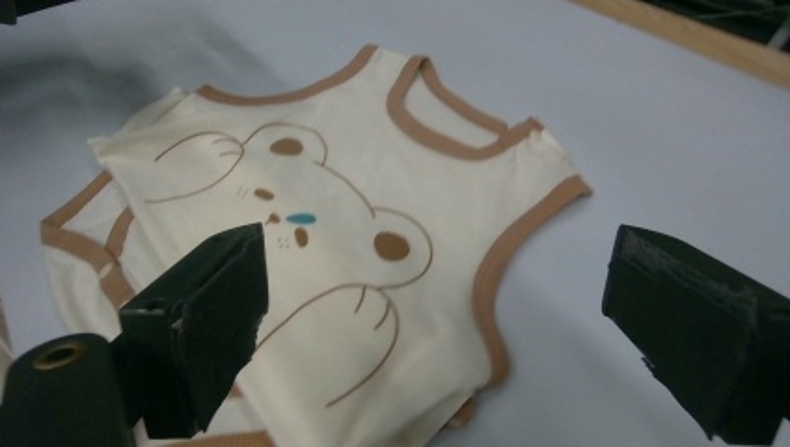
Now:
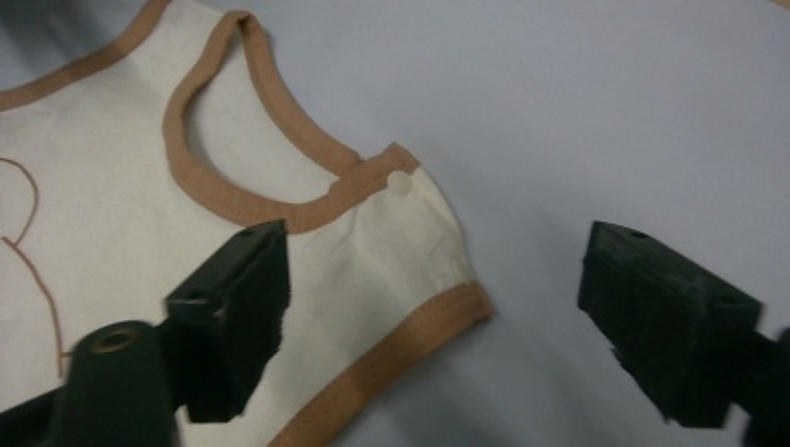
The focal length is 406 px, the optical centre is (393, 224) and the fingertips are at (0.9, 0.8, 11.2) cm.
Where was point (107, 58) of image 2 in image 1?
[341, 78]
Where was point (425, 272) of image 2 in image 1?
[555, 174]
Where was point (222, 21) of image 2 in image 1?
[410, 60]
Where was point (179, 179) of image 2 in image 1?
[408, 135]
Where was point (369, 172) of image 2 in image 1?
[517, 131]
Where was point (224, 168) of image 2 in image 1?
[432, 130]
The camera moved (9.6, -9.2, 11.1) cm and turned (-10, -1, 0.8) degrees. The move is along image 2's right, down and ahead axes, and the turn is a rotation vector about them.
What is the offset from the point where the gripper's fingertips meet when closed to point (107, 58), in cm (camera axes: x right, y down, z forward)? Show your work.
In image 1: (341, 78)
Lens distortion: small
Corrected for the turn = (341, 78) rotated by (10, 1, -0.8) degrees = (341, -7)
Shift in x = 341 - 107 = 234 px
Pixels from centre = 341 - 393 = -52 px
Depth = (focal length * move right - pixels from centre * move ahead) / shift = (406 * 9.6 - (-52) * 11.1) / 234 = (3897.6 - (-577.2)) / 234 = 4474.8 / 234 = 19.1 cm
Right of the camera ~ -13.6 cm
Down from the camera ~ -7.9 cm
Offset = (right, down, depth) - fingertips = (-13.6, -7.9, 19.1) - (0.9, 0.8, 11.2) = (-14.5, -8.7, 7.9) cm
Between the fingers? no
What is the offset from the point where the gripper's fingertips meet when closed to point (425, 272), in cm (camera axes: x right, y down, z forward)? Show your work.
In image 1: (555, 174)
Lens distortion: small
Corrected for the turn = (555, 174) rotated by (10, 1, -0.8) degrees = (568, 97)
Shift in y = 97 - 272 = -175 px
Pixels from centre = 97 - 224 = -127 px
Depth = (focal length * move down - pixels from centre * move ahead) / shift = (406 * (-9.2) - (-127) * 11.1) / (-175) = (-3735.2 - (-1409.7)) / (-175) = -2325.5 / (-175) = 13.3 cm
Right of the camera = (x - centre x) * depth / focal length = (425 - 393) * 13.3 / 406 = 1.0 cm
Down from the camera = (y - centre y) * depth / focal length = (272 - 224) * 13.3 / 406 = 1.6 cm
Offset = (right, down, depth) - fingertips = (1.0, 1.6, 13.3) - (0.9, 0.8, 11.2) = (0.1, 0.8, 2.1) cm
Between the fingers? no
